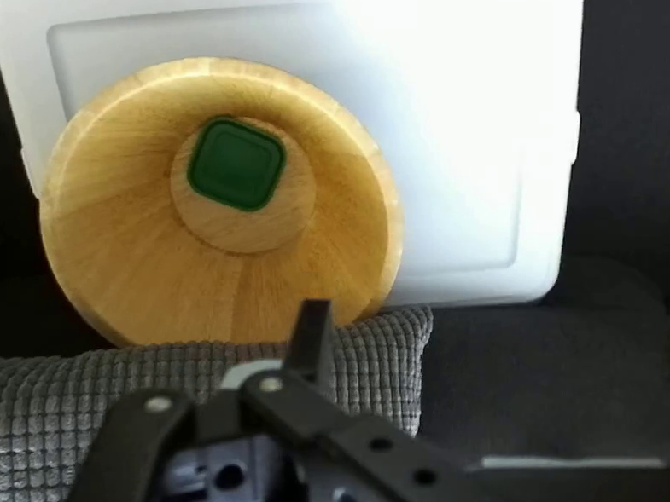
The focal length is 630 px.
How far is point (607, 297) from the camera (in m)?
0.82
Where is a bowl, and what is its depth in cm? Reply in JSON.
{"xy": [119, 211], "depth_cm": 60.8}
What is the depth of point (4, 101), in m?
0.76
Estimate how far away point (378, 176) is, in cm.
54.9
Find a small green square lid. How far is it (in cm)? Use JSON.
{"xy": [238, 163], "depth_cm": 66.0}
